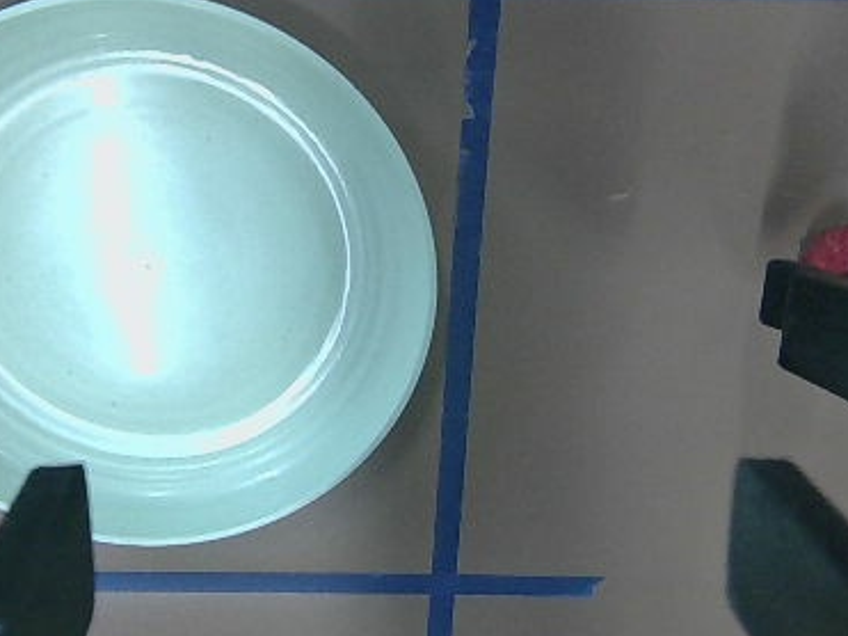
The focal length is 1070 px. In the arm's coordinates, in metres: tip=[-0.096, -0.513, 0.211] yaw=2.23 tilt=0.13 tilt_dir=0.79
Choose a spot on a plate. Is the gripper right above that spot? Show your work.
Plate: at (133, 245)
Spot straight below the gripper: (368, 153)
Gap right in the picture ≈ -0.081 m
Gap up in the picture ≈ -0.035 m
Picture right, in the arm's axes = (cos(yaw), sin(yaw)) = (cos(2.23), sin(2.23)) = (-0.612, 0.790)
Picture up, in the arm's axes = (-sin(yaw), cos(yaw)) = (-0.790, -0.612)
Move = gap right · picture right + gap up · picture up = -0.081 · (-0.612, 0.790) + (-0.035) · (-0.790, -0.612) = (0.077, -0.043) m
New position = tip + move = (-0.096, -0.513) + (0.077, -0.043) = (-0.019, -0.556) m
Distance to move = √(0.077² + (-0.043)²) = 0.088 m
Lined up (within 0.02 m)? 0.088 ≥ 0.02, so no
